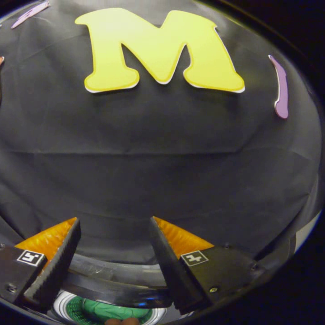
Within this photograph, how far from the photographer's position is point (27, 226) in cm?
49.8

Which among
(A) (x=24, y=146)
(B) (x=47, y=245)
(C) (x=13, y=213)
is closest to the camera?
(B) (x=47, y=245)

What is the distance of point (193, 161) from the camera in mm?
361

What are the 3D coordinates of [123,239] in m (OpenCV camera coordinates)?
(-0.150, 0.406, 0.558)

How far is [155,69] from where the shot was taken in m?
0.239

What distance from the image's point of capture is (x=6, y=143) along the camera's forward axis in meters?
0.280

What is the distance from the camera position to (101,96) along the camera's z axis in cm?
26.4

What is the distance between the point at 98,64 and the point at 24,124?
298 mm

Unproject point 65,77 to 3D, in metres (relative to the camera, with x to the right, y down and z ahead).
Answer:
(-0.203, -0.235, 0.225)

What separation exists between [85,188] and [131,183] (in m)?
0.152

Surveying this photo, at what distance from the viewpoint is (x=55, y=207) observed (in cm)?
45.5

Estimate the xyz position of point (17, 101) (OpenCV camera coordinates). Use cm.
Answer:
(-39.5, -21.9, 22.3)

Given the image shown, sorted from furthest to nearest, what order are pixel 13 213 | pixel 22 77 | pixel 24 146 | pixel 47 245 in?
1. pixel 13 213
2. pixel 24 146
3. pixel 22 77
4. pixel 47 245

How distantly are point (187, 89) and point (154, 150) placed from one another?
0.176 meters

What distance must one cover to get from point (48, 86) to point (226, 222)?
811mm

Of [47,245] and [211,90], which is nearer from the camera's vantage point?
[47,245]

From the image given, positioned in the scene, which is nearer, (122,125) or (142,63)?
(142,63)

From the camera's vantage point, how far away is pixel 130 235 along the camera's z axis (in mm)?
540

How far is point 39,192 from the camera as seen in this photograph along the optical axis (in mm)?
406

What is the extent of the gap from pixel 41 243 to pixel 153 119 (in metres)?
0.304

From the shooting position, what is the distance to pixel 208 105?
28.8 centimetres

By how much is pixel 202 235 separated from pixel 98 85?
739mm

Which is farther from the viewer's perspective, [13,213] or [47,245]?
[13,213]
